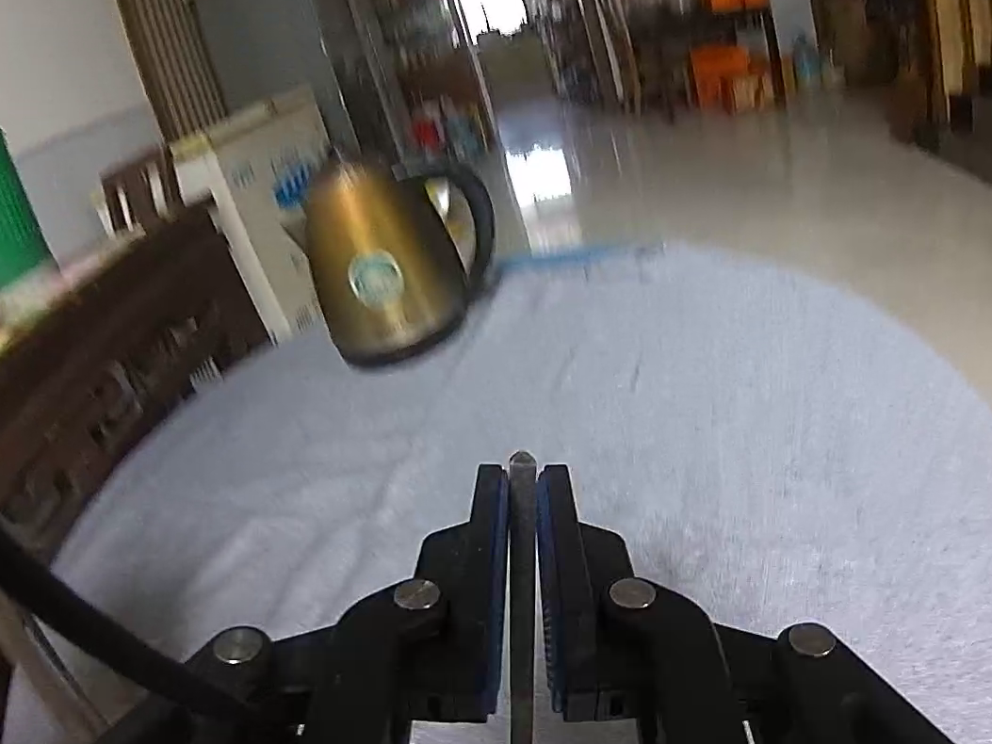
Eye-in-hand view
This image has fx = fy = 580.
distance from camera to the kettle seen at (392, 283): 57.7 cm
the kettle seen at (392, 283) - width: 20.0 cm
